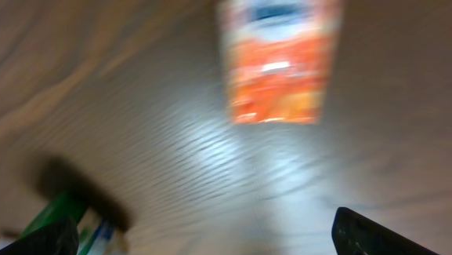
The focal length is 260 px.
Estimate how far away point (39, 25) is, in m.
0.171
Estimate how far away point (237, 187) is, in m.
0.226
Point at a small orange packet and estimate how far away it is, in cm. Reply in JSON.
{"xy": [278, 31], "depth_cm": 14.9}
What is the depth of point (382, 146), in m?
0.189
